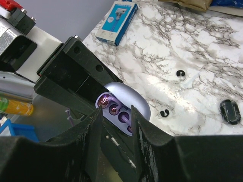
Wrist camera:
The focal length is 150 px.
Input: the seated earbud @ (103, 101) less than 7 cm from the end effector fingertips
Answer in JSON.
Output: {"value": true}
